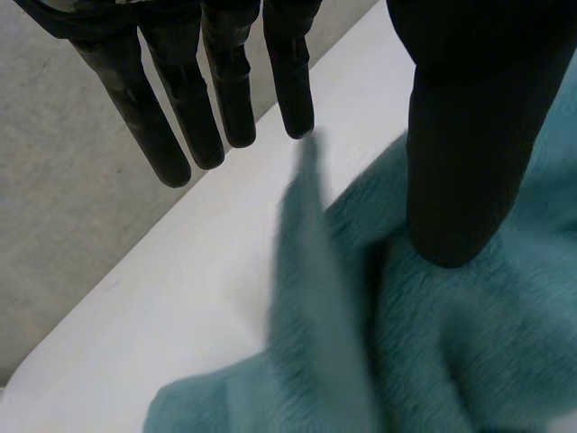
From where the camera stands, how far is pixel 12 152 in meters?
0.478

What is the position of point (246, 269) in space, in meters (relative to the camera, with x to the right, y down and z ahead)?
(-0.042, 0.049, 0.346)

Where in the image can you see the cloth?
[433, 343]

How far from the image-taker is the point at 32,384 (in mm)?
465

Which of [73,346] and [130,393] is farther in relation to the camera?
[73,346]

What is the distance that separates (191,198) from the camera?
56.9cm

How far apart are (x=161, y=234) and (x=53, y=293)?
19.3cm

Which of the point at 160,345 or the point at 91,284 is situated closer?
the point at 160,345

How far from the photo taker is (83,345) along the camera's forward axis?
1.474ft

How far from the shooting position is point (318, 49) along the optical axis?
66.7cm

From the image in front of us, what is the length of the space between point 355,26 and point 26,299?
28.79 inches

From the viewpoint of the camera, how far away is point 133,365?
35.0cm

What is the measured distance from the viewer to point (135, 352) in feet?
1.195

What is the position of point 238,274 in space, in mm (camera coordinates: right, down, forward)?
(-50, 54, 347)

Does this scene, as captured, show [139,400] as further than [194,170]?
No

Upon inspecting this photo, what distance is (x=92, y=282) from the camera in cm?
56.7

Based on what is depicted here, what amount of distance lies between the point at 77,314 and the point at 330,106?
1.590 ft

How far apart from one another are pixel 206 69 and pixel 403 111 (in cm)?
35.3
